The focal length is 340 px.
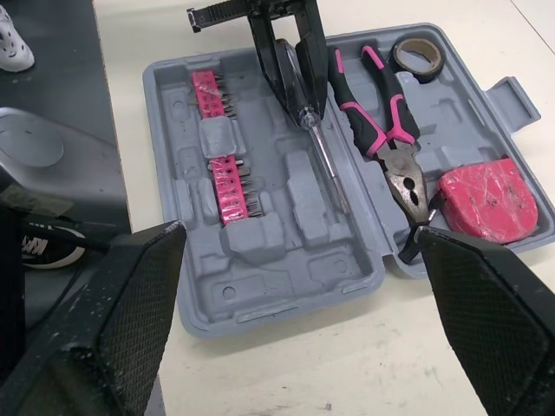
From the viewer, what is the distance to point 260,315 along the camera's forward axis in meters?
0.183

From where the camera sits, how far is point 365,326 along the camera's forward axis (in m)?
0.208

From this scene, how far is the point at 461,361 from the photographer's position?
0.079 metres

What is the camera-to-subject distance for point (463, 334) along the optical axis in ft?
0.256

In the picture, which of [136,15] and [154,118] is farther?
[136,15]

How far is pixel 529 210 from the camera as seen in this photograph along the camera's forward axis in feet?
0.716

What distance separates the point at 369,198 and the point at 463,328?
0.144m

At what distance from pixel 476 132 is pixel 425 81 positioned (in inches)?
2.24

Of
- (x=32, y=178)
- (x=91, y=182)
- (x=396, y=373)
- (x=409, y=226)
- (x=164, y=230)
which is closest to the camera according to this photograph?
(x=164, y=230)

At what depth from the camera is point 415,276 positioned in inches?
7.79

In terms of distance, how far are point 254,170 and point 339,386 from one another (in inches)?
5.73

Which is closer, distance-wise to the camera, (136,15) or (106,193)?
(136,15)

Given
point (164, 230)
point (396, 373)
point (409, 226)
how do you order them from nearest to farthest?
point (164, 230) → point (396, 373) → point (409, 226)

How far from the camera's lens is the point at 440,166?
236 millimetres

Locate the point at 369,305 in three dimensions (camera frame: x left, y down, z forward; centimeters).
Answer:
(-5.8, 6.0, 21.3)

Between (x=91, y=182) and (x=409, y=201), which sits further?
(x=91, y=182)

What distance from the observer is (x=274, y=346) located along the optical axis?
0.201m

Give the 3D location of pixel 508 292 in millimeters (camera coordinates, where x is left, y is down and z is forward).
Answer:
(-44, 16, 64)

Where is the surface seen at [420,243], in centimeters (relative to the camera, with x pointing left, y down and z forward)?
(-4.3, 1.0, 10.3)

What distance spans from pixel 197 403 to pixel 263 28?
228 mm

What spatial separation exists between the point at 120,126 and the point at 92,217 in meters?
0.157

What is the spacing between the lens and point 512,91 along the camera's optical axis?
0.243 meters

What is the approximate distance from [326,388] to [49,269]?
928 millimetres
